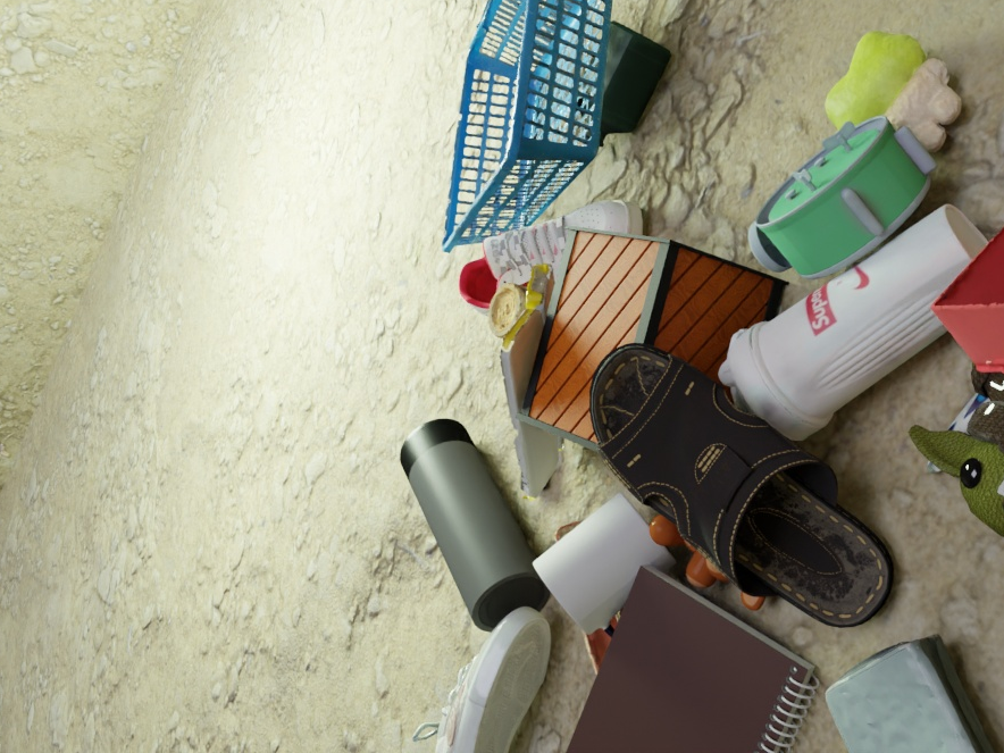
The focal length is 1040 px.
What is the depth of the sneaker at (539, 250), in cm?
107.4
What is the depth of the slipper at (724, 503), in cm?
74.5
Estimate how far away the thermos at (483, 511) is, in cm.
109.5
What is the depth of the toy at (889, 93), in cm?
80.7
